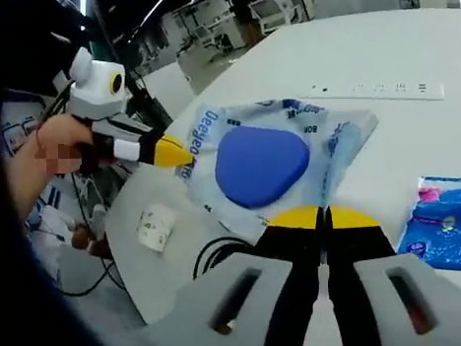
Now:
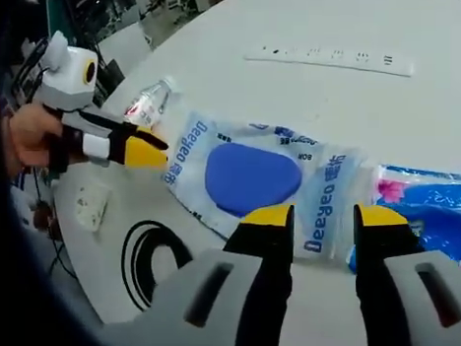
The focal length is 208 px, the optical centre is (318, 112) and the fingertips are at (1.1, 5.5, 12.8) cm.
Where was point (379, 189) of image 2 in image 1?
[419, 195]
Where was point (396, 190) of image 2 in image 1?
[433, 195]
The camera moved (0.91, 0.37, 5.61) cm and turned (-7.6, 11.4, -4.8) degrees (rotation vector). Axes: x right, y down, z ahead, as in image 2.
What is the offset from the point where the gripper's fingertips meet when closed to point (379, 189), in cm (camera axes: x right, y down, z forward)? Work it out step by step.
Same point in image 1: (419, 195)
Lens distortion: too large to triangulate
Estimated depth ~ 17.1 cm
Right of the camera ~ 5.5 cm
Down from the camera ~ 6.9 cm
From the fingertips = (right, down, depth) - fingertips = (5.5, 6.9, 17.1) - (1.1, 5.5, 12.8) = (4.4, 1.4, 4.3) cm
Is that point where the fingertips would close? no
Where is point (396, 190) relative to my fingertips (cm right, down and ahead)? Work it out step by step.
Same point in image 1: (433, 195)
Lens distortion: too large to triangulate
Estimated depth ~ 17.0 cm
Right of the camera ~ 7.1 cm
Down from the camera ~ 7.1 cm
From the fingertips = (right, down, depth) - fingertips = (7.1, 7.1, 17.0) - (1.1, 5.5, 12.8) = (6.0, 1.6, 4.2) cm
Is that point where the fingertips would close? no
